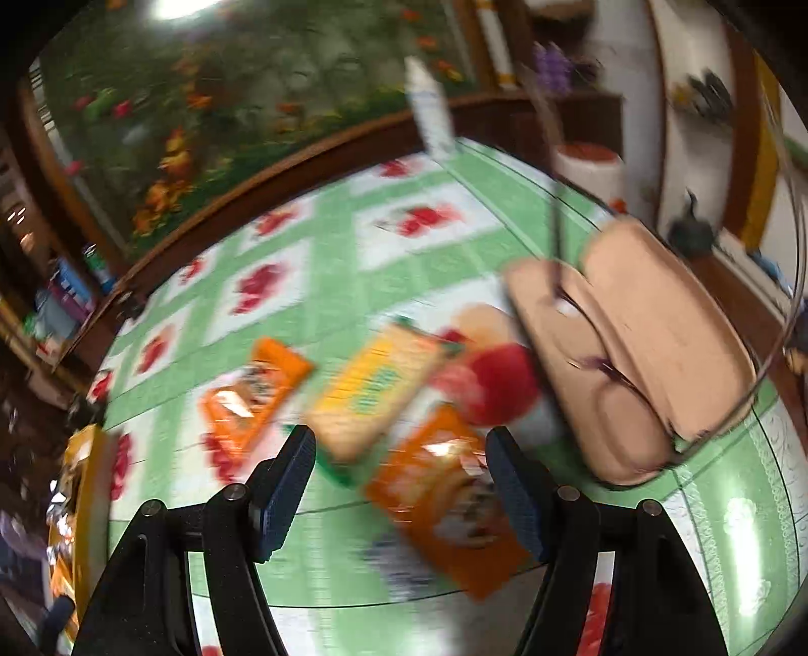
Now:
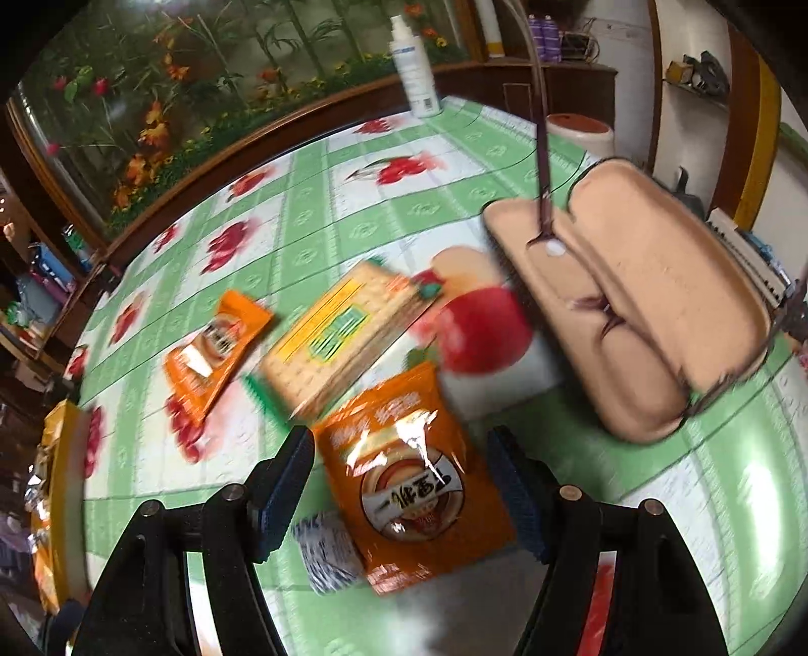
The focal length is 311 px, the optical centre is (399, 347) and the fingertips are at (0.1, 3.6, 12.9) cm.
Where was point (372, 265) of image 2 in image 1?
[404, 325]
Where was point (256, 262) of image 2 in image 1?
[289, 308]
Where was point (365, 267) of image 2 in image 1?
[398, 326]
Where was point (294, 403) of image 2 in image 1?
[339, 452]
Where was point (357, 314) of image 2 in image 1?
[393, 372]
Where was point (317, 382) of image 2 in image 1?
[360, 434]
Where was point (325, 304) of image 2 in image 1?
[363, 360]
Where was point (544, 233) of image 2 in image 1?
[556, 294]
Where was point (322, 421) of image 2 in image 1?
[365, 467]
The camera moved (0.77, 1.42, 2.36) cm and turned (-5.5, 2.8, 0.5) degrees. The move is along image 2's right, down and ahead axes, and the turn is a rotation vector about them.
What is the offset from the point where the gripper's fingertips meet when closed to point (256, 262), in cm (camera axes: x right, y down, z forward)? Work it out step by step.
Match in image 1: (289, 308)
Lens distortion: too large to triangulate
Estimated depth ≈ 25.3 cm
Right of the camera ≈ -12.9 cm
Down from the camera ≈ -7.8 cm
Offset = (right, down, depth) - fingertips = (-12.9, -7.8, 25.3) - (0.1, 3.6, 12.9) = (-13.0, -11.4, 12.4) cm
Would the fingertips close on that exact spot? no
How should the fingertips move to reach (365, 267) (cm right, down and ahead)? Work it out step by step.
Match in image 1: (398, 326)
Lens distortion: too large to triangulate
Estimated depth ≈ 17.2 cm
Right of the camera ≈ -1.9 cm
Down from the camera ≈ -4.6 cm
Offset = (right, down, depth) - fingertips = (-1.9, -4.6, 17.2) - (0.1, 3.6, 12.9) = (-2.0, -8.2, 4.3) cm
Would the fingertips close on that exact spot? no
